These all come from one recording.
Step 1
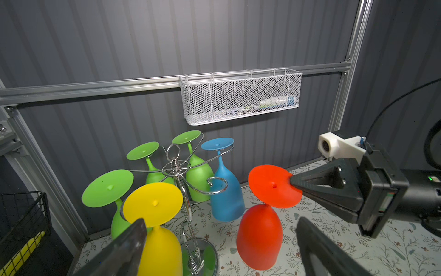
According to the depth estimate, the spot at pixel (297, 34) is 0.58 metres from the camera.
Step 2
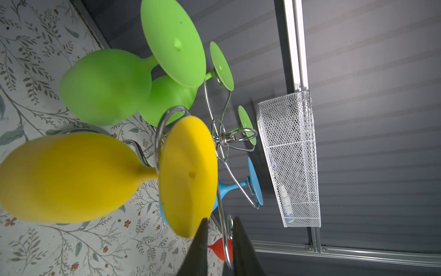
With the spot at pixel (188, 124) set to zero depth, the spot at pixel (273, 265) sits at 0.68 metres.
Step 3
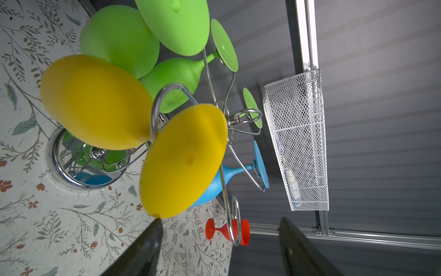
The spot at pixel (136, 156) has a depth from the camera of 0.43 metres.
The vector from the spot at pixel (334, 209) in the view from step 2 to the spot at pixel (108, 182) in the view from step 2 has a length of 0.74 metres.
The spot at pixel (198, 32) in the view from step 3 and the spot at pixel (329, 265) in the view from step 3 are 0.19 metres apart.
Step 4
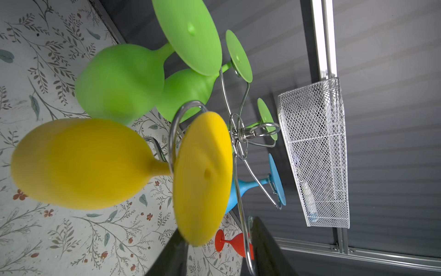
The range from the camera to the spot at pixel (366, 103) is 0.36 metres.
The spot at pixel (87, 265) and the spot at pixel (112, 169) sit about 0.32 metres from each other.
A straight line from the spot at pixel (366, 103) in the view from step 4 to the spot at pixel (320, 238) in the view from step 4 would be 0.64 metres long.
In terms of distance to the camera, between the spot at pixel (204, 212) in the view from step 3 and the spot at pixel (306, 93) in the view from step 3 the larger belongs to the spot at pixel (204, 212) in the view from step 3.
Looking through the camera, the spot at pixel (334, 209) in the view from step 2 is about 0.59 metres away.
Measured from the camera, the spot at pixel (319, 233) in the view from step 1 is 0.08 metres away.
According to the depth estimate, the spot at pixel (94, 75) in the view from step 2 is 0.16 metres from the camera.
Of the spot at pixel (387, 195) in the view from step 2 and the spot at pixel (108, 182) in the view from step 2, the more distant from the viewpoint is the spot at pixel (387, 195) in the view from step 2.
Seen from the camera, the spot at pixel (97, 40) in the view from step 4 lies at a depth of 0.37 metres.
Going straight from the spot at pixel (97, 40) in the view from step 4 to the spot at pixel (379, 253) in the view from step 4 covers 1.19 metres.
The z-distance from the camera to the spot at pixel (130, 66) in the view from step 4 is 0.16 metres.
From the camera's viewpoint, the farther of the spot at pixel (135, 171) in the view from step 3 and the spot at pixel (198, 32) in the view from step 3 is the spot at pixel (135, 171) in the view from step 3.
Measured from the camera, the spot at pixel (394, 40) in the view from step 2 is 0.31 metres away.
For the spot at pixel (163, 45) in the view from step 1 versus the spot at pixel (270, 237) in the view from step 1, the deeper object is the spot at pixel (163, 45) in the view from step 1.
